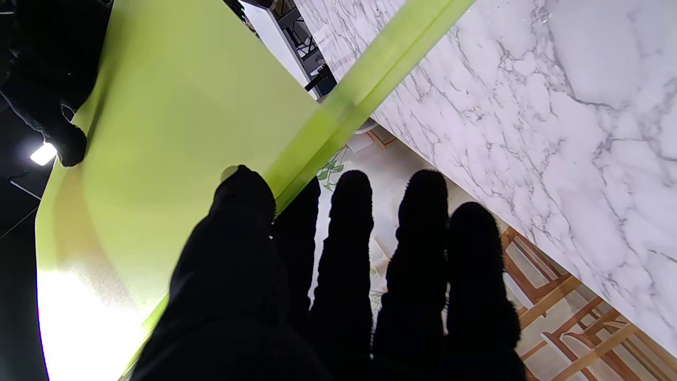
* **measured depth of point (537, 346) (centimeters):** 51.3
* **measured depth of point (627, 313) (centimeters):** 30.1
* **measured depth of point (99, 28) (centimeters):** 21.8
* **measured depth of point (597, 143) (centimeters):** 20.8
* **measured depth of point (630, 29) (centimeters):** 14.8
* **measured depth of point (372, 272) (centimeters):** 69.0
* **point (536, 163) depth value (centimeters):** 28.6
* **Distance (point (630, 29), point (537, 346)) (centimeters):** 54.8
